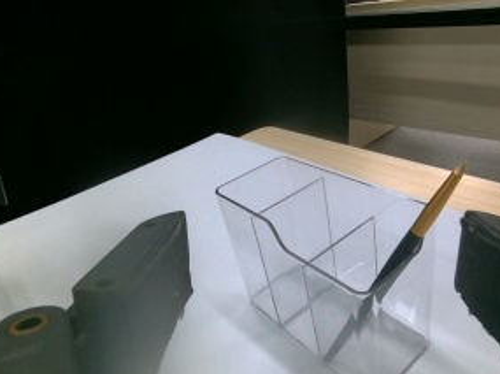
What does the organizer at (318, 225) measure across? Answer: Best guess: 15 cm.
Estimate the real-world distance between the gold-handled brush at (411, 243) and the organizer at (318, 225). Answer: Just about 9 cm.
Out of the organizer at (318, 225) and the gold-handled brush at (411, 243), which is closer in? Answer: The gold-handled brush is closest.
